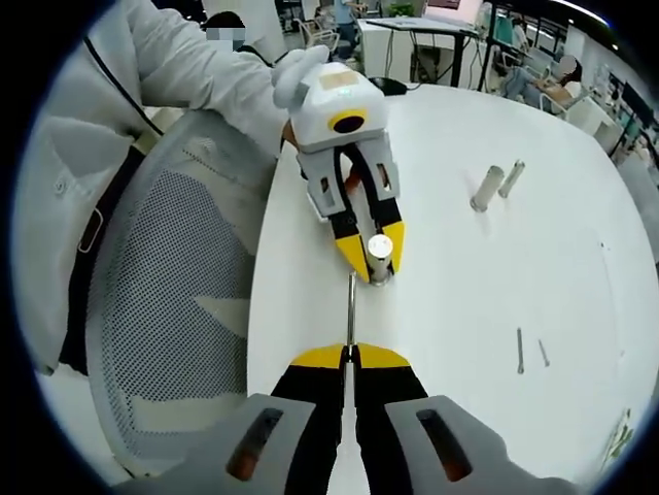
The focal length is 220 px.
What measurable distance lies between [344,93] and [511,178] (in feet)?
0.801

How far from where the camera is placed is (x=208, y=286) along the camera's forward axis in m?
0.227

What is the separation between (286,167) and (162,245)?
0.690ft

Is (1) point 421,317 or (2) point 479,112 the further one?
(2) point 479,112

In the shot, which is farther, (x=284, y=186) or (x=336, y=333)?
(x=284, y=186)

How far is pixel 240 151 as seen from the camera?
276mm

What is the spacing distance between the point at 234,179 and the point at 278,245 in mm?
128

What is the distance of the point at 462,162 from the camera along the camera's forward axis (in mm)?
275

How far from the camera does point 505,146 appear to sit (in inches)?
11.28

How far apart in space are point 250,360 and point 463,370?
216 mm

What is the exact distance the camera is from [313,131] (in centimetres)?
13.7

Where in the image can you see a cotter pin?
[350,307]

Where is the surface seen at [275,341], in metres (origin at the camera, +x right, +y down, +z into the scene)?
(-0.067, 0.094, 0.201)

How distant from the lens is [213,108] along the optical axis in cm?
21.1

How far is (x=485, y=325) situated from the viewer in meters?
0.179

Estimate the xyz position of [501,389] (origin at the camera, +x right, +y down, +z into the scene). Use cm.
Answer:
(16.6, 14.5, 14.4)

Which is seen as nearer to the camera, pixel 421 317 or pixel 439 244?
pixel 421 317

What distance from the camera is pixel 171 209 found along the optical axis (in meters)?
0.192
